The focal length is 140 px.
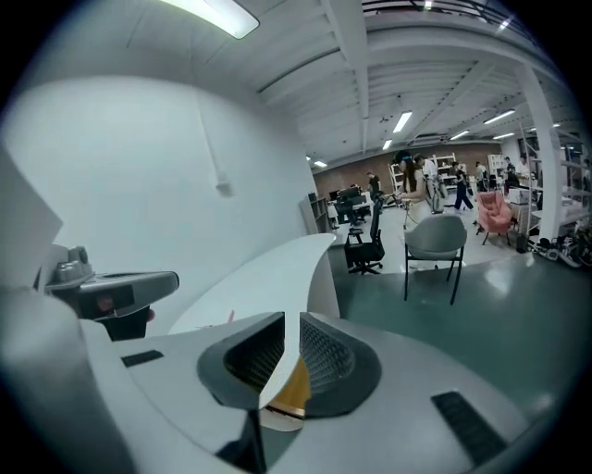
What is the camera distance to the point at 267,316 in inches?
3.88

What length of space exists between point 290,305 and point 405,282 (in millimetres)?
1159

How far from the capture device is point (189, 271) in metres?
0.610

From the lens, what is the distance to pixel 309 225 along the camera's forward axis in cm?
177.9

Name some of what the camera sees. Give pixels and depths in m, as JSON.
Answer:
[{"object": "pink stick", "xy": [230, 317], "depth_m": 0.433}]

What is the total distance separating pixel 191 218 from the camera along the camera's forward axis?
2.119 feet

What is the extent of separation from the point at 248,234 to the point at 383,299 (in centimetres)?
133.9

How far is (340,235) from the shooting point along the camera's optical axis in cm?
189.2

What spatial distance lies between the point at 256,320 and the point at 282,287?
0.453 metres

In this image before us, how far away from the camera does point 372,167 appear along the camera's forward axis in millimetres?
4074

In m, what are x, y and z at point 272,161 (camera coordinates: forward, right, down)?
(1.340, -0.215, -0.860)

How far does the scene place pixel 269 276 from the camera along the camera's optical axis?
653 mm

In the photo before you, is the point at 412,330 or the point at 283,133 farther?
the point at 283,133

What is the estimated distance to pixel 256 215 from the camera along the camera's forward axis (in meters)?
1.080

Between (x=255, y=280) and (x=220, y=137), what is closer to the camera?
(x=255, y=280)

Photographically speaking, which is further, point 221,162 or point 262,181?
point 262,181

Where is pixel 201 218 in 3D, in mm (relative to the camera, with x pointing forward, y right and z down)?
(696, -510, -143)

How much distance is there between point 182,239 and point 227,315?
0.449m
